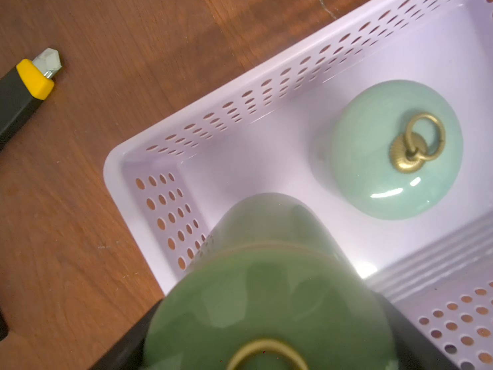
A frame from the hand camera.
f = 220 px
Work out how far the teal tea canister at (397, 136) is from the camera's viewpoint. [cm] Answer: 13.1 cm
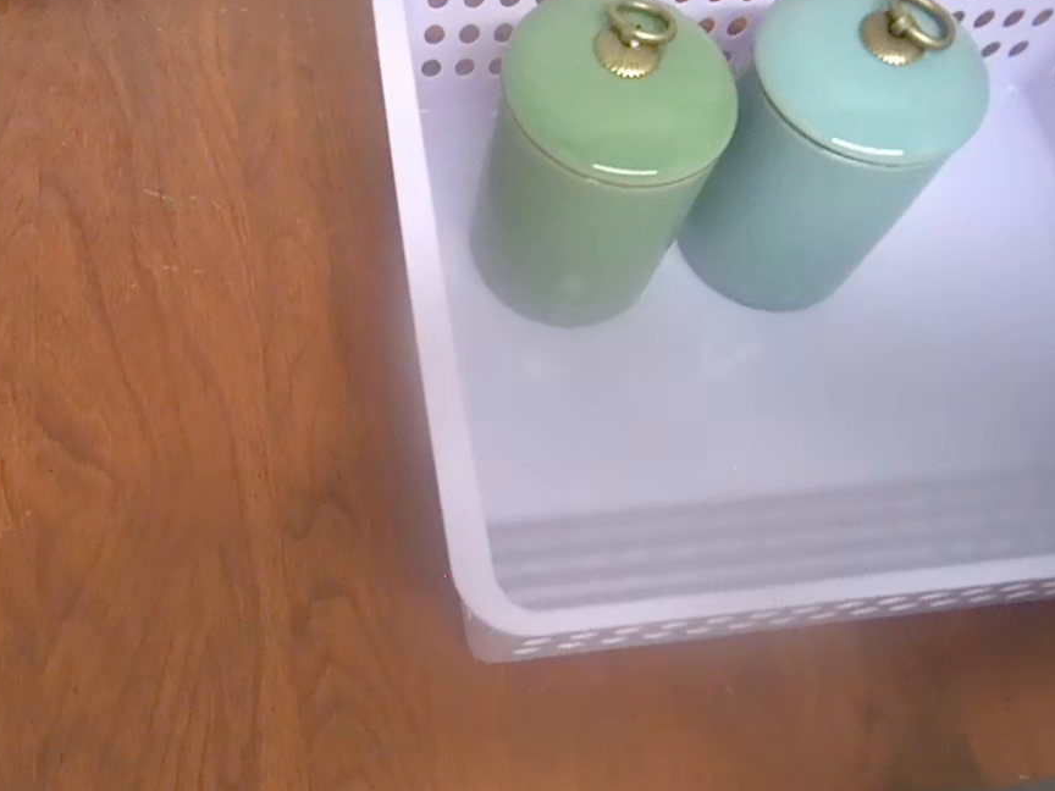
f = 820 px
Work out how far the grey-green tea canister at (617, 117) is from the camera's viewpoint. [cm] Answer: 26.1 cm
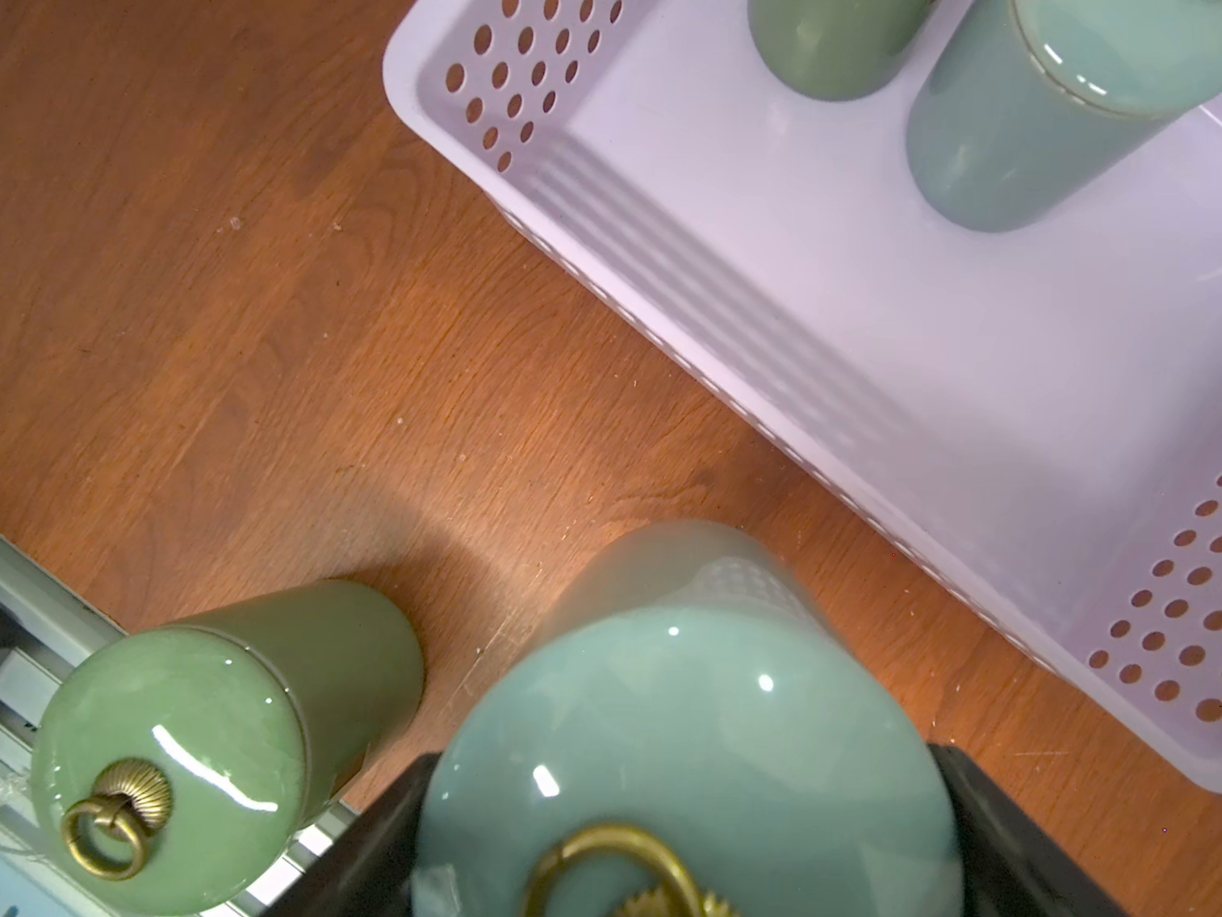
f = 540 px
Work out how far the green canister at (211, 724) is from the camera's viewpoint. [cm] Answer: 15.2 cm
